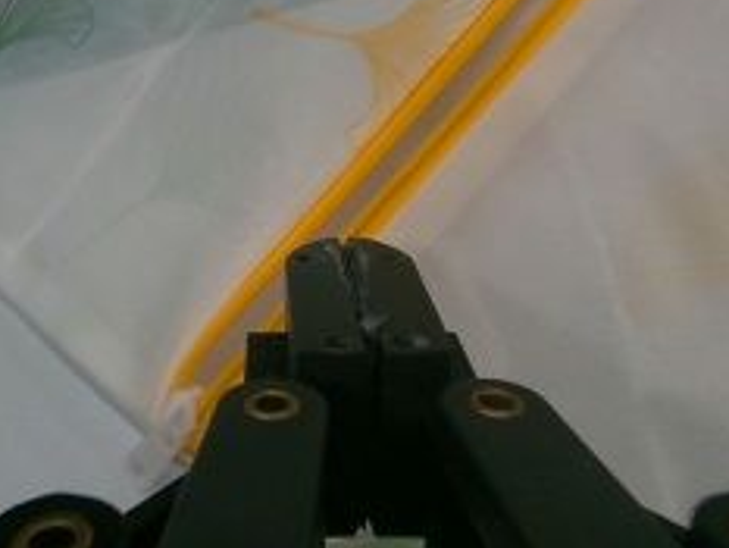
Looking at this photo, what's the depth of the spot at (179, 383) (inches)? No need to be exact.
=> 5
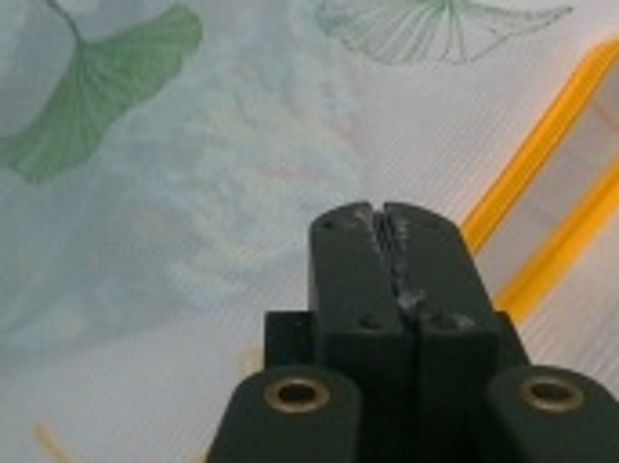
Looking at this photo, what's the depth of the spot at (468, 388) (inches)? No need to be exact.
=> 3
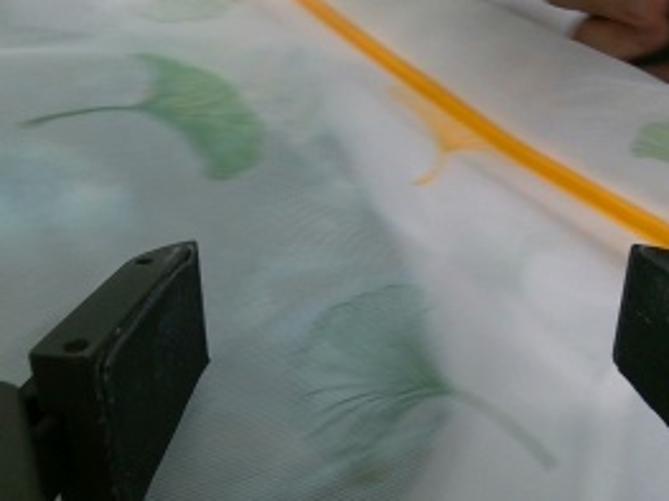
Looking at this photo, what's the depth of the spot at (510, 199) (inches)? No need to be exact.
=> 8
